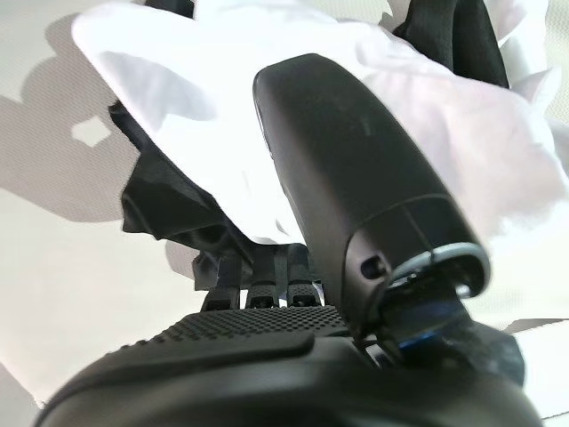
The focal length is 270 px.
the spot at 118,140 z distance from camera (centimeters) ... 29.5
